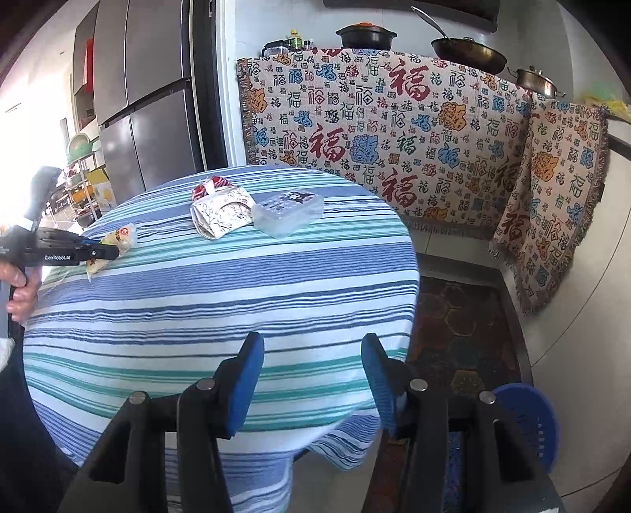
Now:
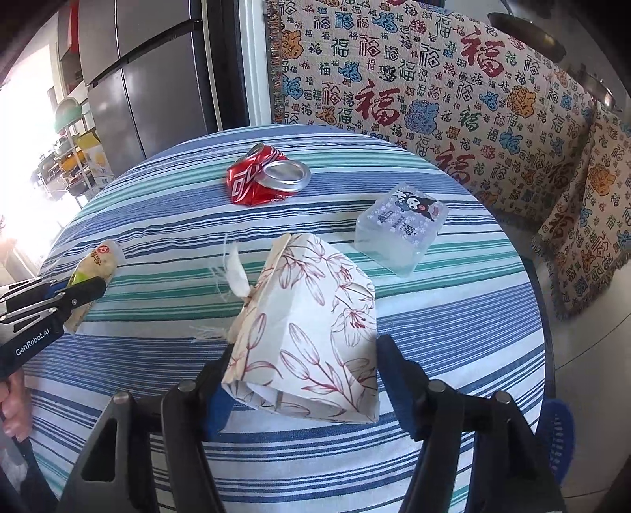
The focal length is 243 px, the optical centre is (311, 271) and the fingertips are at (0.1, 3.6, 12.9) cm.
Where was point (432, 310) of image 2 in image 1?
[292, 253]
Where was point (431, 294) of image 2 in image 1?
[295, 246]
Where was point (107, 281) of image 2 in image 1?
[120, 252]
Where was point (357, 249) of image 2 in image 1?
[256, 228]
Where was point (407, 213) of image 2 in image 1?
[285, 201]
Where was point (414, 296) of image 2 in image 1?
[280, 246]
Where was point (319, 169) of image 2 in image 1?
[257, 191]
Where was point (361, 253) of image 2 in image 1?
[258, 230]
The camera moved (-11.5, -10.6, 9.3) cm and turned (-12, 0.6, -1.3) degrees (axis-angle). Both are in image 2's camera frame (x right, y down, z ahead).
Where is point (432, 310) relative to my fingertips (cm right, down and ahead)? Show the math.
In image 1: (292, 253)
Lens distortion: too large to triangulate
Depth by eye ≈ 16.7 cm
Right of the camera ≈ 9.2 cm
Down from the camera ≈ 3.0 cm
Offset = (right, down, depth) - fingertips = (9.2, 3.0, 16.7) - (0.1, 3.6, 12.9) = (9.1, -0.6, 3.8) cm
Is that point where the fingertips would close? no
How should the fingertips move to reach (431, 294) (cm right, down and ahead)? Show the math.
In image 1: (295, 246)
Lens distortion: too large to triangulate
Depth by eye ≈ 17.6 cm
Right of the camera ≈ 9.5 cm
Down from the camera ≈ 1.8 cm
Offset = (right, down, depth) - fingertips = (9.5, 1.8, 17.6) - (0.1, 3.6, 12.9) = (9.4, -1.8, 4.7) cm
Is that point where the fingertips would close? no
